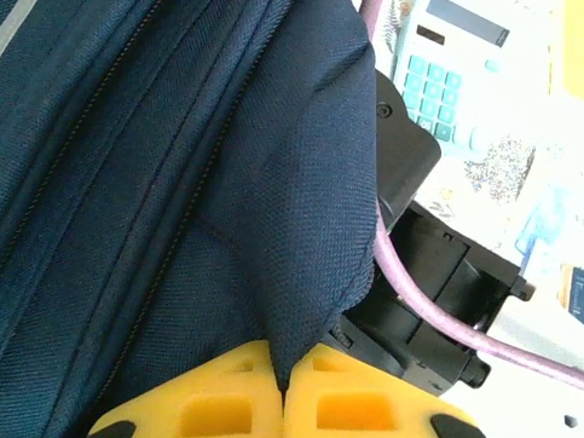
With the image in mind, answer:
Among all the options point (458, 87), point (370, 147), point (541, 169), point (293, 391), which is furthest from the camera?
point (541, 169)

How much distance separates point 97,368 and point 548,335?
0.190 metres

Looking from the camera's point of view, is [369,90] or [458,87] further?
[458,87]

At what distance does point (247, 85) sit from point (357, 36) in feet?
0.088

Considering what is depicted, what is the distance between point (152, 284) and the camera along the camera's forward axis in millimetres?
103

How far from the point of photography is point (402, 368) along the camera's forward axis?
8.75 inches

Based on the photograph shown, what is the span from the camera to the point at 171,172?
10.3 cm

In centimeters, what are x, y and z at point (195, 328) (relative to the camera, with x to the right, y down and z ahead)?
(-2.1, 2.3, 10.1)

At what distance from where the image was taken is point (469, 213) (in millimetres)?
469

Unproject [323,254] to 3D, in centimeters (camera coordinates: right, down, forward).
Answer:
(0.6, 0.6, 8.6)

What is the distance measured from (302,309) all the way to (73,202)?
5.7cm

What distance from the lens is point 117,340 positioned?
101 mm

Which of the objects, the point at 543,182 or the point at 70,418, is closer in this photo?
the point at 70,418

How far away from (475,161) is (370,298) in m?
0.313

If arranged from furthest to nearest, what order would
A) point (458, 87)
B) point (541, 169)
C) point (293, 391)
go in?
point (541, 169)
point (458, 87)
point (293, 391)

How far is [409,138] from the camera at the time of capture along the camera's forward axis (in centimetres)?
16.9

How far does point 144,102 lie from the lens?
10.6 cm

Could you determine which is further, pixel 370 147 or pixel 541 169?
pixel 541 169

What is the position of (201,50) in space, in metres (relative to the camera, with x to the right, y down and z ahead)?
(-0.021, -0.038, 0.104)

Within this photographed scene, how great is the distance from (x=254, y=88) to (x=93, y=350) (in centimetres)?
6.6

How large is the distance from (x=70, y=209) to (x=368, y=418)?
7.4 centimetres

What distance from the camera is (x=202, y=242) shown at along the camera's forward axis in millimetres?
105

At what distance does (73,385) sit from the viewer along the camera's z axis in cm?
9.9
